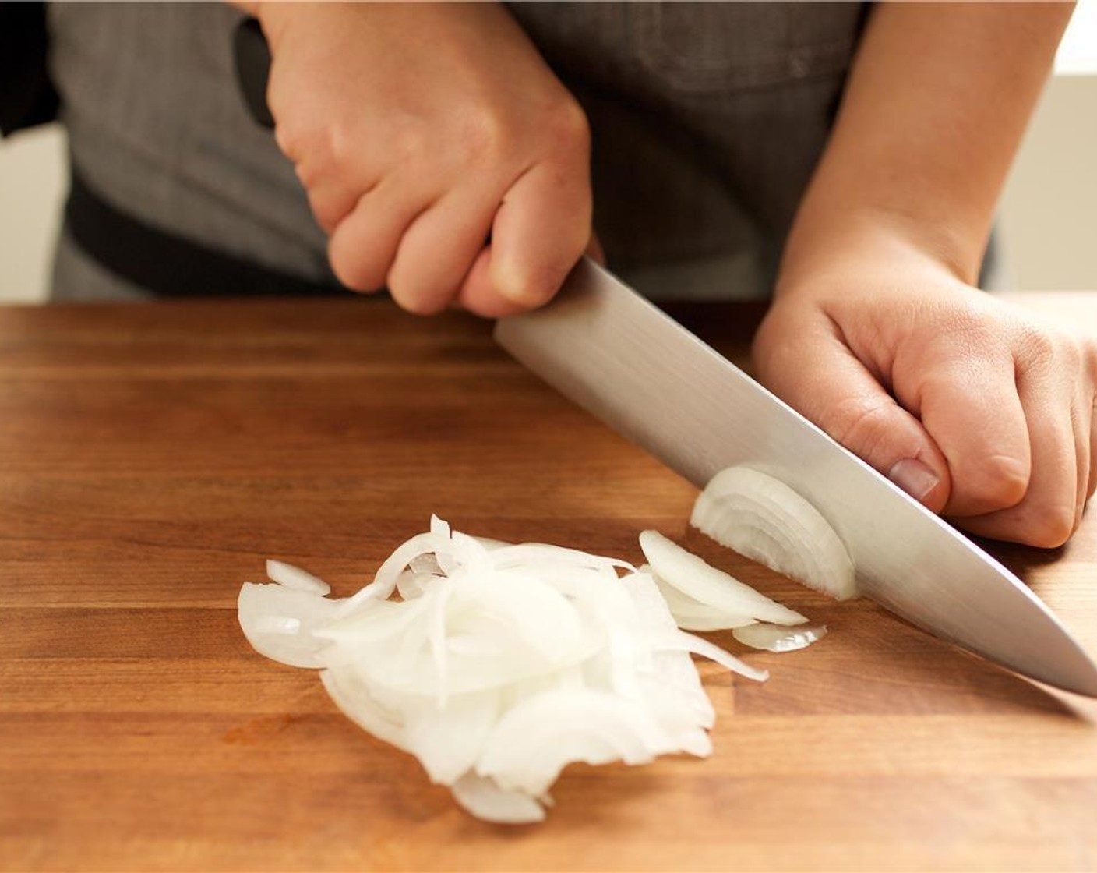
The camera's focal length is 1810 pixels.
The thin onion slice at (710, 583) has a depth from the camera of 520 mm.
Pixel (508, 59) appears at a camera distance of 615 mm.
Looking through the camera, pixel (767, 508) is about 539 mm away.
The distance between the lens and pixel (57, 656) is 510 mm.
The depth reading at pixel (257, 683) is 497 mm.
